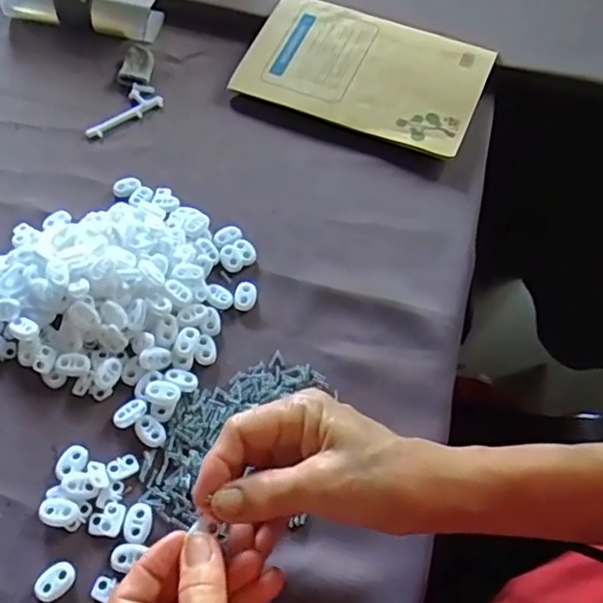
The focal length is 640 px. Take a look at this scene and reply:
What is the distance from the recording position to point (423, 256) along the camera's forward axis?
19.52 inches

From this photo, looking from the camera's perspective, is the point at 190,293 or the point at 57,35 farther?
the point at 57,35

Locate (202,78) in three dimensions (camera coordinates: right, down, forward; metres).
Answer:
(-0.095, -0.213, 0.601)

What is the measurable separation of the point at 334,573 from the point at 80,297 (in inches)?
9.18

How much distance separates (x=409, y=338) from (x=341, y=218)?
0.394ft

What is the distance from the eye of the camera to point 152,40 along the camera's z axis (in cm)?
61.2

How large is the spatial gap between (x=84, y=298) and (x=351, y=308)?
18.8 centimetres

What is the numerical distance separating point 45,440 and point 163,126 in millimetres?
298

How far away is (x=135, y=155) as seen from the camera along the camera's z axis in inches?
21.16

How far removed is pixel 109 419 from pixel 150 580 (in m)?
0.130

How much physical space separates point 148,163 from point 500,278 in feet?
2.480

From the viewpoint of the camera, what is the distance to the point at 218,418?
1.316 feet

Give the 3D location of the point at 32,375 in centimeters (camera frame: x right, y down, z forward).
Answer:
(-17.9, 5.0, 41.0)

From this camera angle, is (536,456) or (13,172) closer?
(536,456)

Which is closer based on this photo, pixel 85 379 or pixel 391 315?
pixel 85 379

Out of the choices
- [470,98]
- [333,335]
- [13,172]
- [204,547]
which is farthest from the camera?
[470,98]

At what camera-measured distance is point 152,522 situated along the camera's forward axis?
0.367 m

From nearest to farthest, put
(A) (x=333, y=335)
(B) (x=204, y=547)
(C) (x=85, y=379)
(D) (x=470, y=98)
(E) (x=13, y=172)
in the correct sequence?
(B) (x=204, y=547) < (C) (x=85, y=379) < (A) (x=333, y=335) < (E) (x=13, y=172) < (D) (x=470, y=98)

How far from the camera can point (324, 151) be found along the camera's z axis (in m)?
0.551

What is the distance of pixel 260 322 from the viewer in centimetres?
45.2

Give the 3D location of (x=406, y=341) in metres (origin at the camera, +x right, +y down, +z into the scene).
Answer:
(0.072, 0.028, 0.452)

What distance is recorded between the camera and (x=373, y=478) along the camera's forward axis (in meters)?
0.291

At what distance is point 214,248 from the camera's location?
47.4 cm
